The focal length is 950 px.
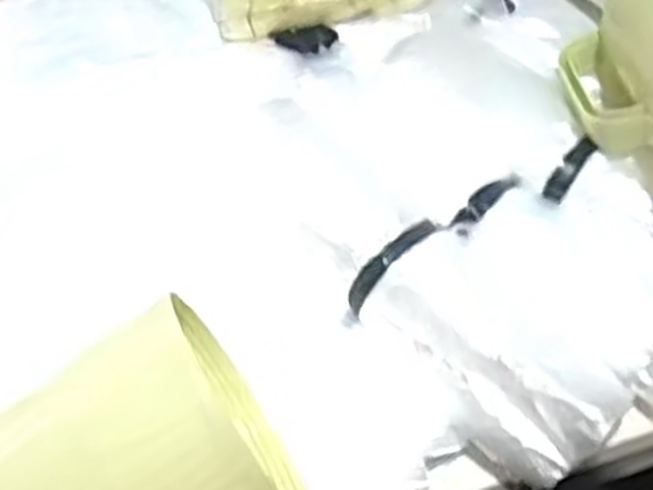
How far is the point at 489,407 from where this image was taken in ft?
1.800

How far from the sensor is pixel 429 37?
715 mm

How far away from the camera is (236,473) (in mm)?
423

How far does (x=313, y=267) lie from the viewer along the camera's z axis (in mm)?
597

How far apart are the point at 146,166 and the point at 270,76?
121 millimetres

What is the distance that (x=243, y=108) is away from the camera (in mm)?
683

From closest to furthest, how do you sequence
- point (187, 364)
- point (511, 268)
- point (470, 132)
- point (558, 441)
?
1. point (187, 364)
2. point (558, 441)
3. point (511, 268)
4. point (470, 132)

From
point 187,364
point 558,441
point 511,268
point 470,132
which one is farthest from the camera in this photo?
point 470,132

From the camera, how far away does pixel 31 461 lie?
1.424 feet

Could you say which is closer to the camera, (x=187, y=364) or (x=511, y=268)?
(x=187, y=364)

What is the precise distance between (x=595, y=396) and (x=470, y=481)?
3.74 inches

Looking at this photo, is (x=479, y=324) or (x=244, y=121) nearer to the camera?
(x=479, y=324)

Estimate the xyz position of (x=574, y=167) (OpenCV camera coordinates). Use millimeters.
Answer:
(167, -52, 638)

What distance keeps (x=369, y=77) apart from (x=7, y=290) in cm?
29.2

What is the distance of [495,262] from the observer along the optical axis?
0.595m

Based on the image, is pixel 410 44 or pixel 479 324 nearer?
pixel 479 324

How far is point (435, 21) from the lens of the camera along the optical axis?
2.440 ft

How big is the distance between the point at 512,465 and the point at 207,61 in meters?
0.393

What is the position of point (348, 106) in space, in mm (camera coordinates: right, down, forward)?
(16, -99, 676)

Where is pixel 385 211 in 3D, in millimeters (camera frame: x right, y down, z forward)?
(37, -21, 597)

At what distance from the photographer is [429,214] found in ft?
2.057

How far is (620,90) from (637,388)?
232mm

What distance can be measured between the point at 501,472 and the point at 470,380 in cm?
5.7
